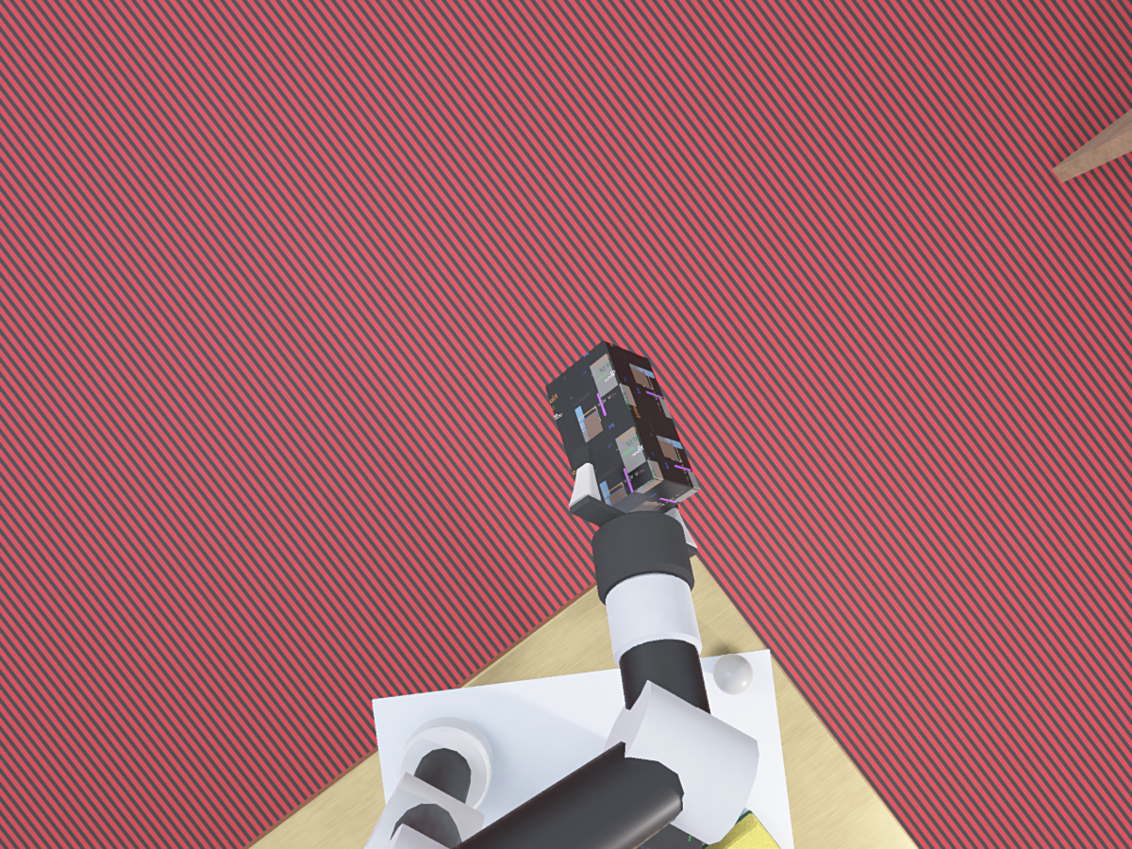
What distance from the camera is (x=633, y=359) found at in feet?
2.436

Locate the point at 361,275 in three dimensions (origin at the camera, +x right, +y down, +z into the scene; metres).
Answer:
(-0.381, -0.277, 1.634)

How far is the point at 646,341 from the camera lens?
1636 millimetres

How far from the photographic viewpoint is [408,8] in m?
1.625

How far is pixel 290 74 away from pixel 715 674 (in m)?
1.350

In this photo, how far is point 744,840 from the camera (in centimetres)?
86.1

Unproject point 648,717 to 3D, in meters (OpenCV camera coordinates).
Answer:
(0.050, 0.177, 0.529)

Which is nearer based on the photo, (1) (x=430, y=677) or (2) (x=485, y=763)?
(2) (x=485, y=763)

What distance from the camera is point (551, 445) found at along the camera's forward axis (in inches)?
64.55

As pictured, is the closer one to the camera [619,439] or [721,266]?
[619,439]

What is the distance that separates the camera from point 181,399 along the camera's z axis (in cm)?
163.7

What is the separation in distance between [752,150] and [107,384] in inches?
50.42

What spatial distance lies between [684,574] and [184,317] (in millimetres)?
1324

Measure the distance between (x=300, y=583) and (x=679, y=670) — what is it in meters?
1.225

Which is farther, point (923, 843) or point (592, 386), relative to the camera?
point (923, 843)

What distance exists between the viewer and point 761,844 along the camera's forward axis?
2.824 feet

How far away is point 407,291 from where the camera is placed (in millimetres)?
1634
